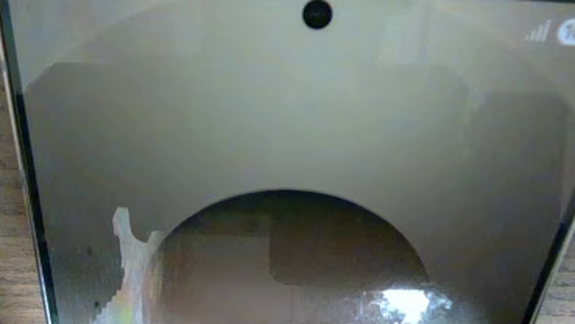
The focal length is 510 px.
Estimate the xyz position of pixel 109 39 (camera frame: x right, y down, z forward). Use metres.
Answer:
(-0.022, -0.015, 0.062)

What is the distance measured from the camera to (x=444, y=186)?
7.2 centimetres

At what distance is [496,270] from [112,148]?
5.9 centimetres

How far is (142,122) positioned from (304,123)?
0.071ft

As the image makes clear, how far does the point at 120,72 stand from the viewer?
6.4 cm

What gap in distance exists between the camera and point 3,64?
2.48 inches

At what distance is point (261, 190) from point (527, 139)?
3.6 centimetres

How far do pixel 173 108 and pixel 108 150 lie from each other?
0.01 metres

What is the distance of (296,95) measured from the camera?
0.216 ft

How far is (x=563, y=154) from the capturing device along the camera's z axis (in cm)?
7.0

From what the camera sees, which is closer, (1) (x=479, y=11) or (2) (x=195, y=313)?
(1) (x=479, y=11)

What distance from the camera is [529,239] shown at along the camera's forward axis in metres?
0.07

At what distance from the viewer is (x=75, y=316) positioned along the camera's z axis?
0.08 meters

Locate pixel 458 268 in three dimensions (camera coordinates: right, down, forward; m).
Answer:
(0.026, 0.016, 0.078)

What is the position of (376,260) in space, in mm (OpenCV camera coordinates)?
(13, 15, 77)

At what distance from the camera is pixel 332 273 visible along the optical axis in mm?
79

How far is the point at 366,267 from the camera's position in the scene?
0.256 feet

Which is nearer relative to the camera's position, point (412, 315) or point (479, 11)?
point (479, 11)

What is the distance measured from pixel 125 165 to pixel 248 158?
0.02 metres

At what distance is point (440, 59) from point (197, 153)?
3.4 cm
